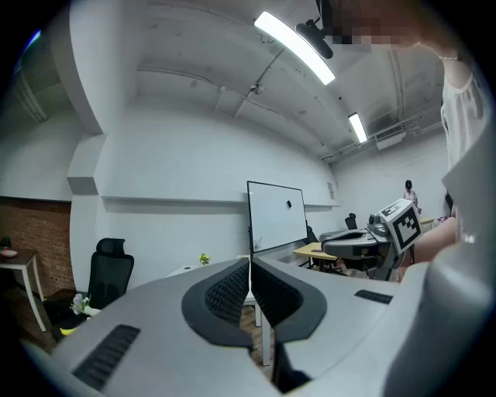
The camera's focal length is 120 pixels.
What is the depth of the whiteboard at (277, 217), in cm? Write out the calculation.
Actual span ≈ 88.5 cm
Opposite edges: (275, 185), (279, 246)
Span in the image = √((279 - 275)² + (246 - 185)²) = 61 px
Distance = focal length · actual span / span in the image = 120 · 88.5 / 61 = 174.1 cm
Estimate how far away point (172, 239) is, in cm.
115.5
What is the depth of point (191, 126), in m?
1.387
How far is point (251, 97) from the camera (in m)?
1.583
